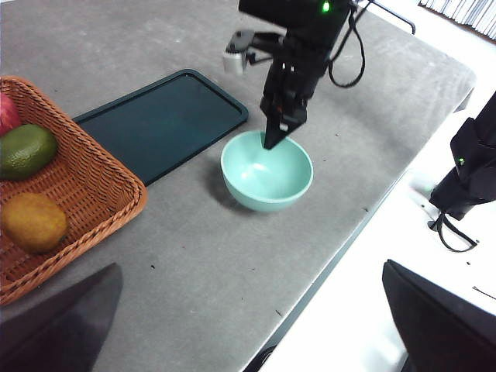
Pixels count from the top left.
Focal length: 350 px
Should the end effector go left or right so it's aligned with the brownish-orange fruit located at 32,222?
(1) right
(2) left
2
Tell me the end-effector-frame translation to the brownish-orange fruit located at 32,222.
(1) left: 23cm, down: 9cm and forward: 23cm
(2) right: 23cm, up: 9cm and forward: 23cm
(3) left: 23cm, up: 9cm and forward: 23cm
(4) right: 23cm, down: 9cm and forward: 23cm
1
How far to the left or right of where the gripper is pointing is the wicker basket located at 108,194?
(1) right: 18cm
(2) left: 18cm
2
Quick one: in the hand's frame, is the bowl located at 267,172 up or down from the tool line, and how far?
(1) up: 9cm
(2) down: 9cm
2
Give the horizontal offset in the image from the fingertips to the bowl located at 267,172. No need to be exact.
Right: 2cm.
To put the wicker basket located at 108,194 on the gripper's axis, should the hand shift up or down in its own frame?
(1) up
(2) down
2
